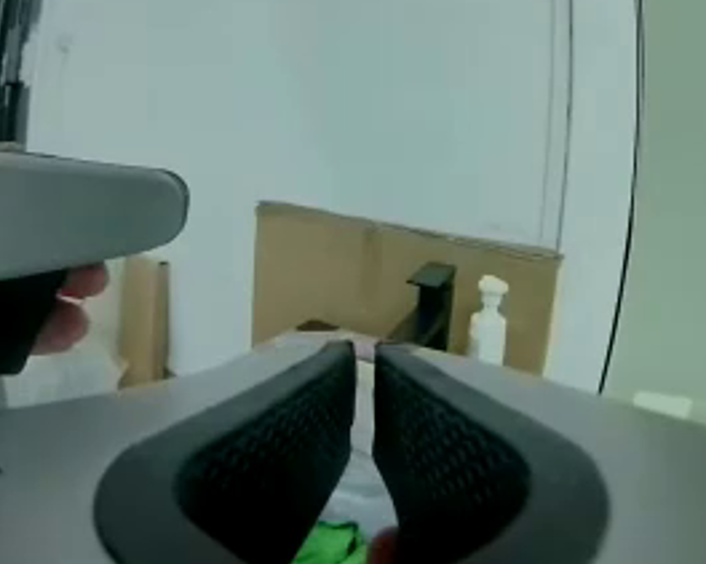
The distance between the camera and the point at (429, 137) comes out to 649 mm.
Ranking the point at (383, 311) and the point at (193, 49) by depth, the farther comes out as the point at (193, 49).
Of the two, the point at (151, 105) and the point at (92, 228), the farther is the point at (151, 105).
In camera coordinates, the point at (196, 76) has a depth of 916 mm.
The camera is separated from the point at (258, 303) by 914 mm.
